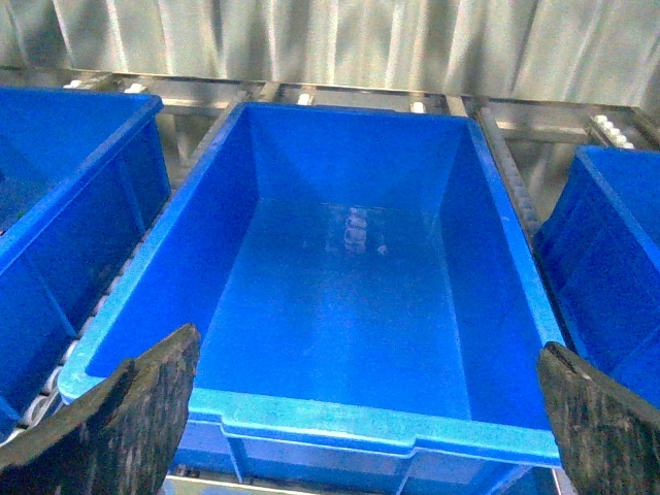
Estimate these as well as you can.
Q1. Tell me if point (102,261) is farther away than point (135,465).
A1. Yep

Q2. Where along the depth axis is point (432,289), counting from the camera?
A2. 0.580 m

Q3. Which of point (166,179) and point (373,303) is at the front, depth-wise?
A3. Point (373,303)

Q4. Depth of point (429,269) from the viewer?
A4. 0.612 m

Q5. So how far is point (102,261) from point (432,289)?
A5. 0.441 m

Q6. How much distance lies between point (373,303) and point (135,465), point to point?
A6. 0.492 m

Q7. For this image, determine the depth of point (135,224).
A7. 0.594 m

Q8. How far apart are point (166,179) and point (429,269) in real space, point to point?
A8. 0.442 m

